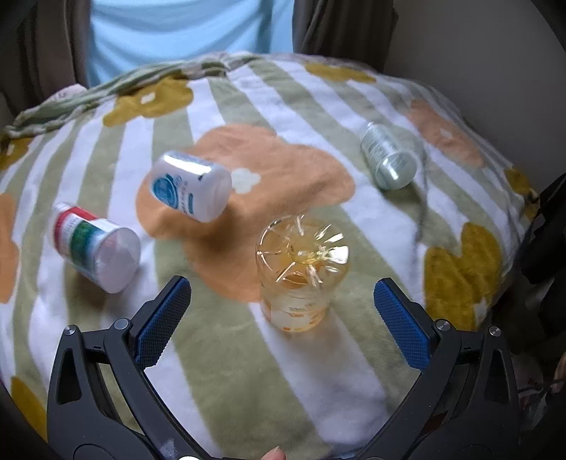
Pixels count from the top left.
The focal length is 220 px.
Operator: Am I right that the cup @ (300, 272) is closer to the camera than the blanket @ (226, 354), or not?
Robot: yep
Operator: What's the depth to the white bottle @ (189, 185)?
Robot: Approximately 18.6 centimetres.
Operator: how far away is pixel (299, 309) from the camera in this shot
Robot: Depth: 13.3 centimetres.
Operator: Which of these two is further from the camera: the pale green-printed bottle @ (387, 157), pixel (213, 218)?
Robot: The pale green-printed bottle @ (387, 157) is deeper.
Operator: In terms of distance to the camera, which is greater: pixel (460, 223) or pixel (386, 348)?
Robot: Pixel (460, 223) is the more distant one.
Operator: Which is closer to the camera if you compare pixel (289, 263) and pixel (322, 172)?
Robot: Looks like pixel (289, 263).
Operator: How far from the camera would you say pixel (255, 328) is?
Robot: Close to 16.7 centimetres.
